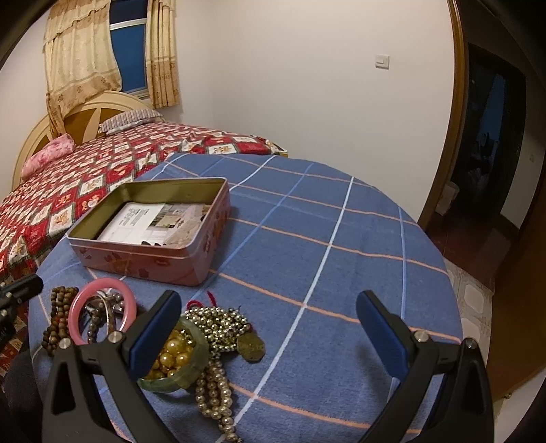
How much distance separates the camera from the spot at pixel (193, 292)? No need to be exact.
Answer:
About 0.18 metres
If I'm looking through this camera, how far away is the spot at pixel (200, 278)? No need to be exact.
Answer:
About 0.19 metres
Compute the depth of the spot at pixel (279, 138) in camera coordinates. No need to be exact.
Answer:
About 1.72 metres
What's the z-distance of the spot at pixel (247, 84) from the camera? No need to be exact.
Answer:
About 1.67 metres
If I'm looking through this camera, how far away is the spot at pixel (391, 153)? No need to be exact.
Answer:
About 1.09 metres
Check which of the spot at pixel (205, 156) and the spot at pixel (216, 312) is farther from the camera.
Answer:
The spot at pixel (205, 156)
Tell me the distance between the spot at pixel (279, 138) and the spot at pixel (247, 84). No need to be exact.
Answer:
About 0.65 metres
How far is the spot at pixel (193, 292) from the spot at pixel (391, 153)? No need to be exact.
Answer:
About 1.30 metres
